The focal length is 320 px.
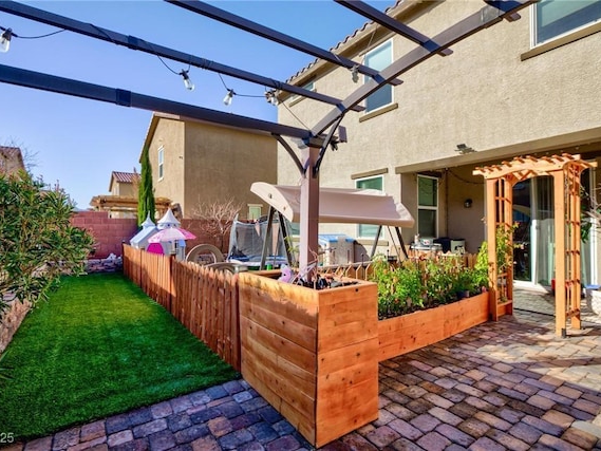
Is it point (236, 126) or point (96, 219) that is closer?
point (236, 126)

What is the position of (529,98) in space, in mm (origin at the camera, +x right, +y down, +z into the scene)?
(4180, -2317, 6015)

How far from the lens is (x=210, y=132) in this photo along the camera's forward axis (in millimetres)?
14944

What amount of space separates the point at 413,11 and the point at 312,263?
7.49 meters

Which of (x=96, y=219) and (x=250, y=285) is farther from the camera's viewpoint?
(x=96, y=219)

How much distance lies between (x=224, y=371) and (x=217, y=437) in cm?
116

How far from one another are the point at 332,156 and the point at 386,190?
2529mm

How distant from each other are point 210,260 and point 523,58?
31.9 ft

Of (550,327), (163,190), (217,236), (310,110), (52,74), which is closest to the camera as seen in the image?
(52,74)

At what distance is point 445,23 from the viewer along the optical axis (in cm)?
719

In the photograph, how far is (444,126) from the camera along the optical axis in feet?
24.1

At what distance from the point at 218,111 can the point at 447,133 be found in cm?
580

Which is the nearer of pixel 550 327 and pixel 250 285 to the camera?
pixel 250 285

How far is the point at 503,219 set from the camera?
20.5 ft

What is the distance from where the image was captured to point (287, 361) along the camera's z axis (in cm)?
279

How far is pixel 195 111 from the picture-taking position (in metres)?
3.19

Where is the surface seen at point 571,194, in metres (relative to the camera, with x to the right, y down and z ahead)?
(4.46, -0.50, 5.43)

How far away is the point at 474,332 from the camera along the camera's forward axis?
5047 millimetres

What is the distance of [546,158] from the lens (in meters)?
4.87

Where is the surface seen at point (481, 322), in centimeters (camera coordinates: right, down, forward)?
(299, 161, 545)

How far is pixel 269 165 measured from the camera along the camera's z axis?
17.0 m

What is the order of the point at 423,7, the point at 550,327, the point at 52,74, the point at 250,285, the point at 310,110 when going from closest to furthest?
the point at 52,74 → the point at 250,285 → the point at 550,327 → the point at 423,7 → the point at 310,110

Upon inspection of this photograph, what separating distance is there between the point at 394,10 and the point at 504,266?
6361 millimetres
